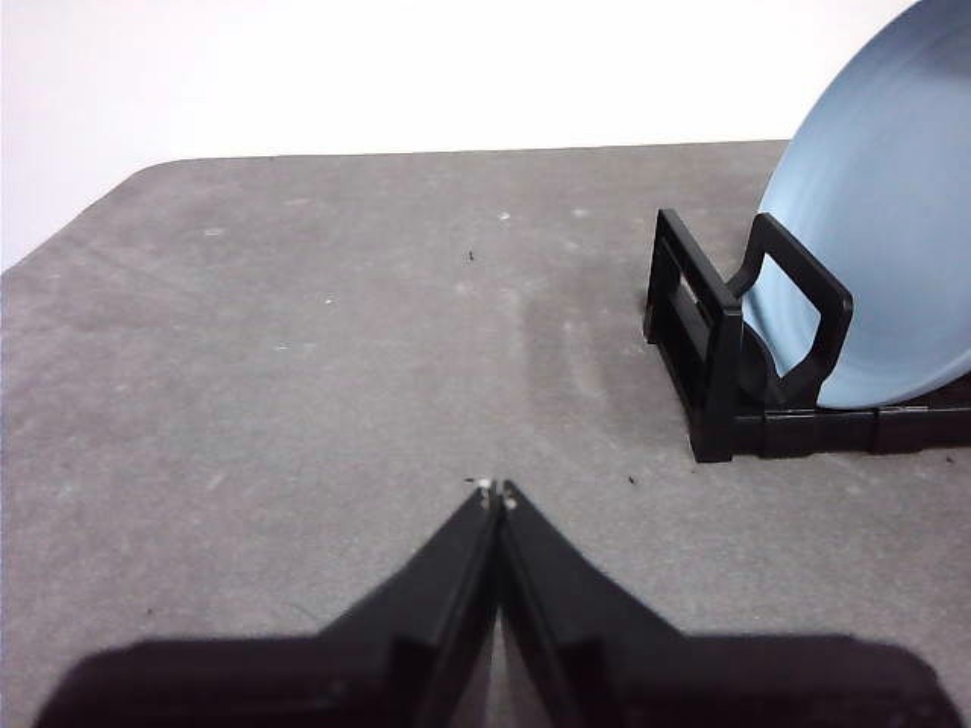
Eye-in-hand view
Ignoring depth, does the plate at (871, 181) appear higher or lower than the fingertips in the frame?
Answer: higher
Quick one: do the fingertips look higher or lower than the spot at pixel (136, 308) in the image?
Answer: lower
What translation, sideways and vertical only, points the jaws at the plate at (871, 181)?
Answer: 19.5 cm to the right / 3.5 cm up
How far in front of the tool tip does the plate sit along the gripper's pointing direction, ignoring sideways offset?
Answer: about 25.7 cm
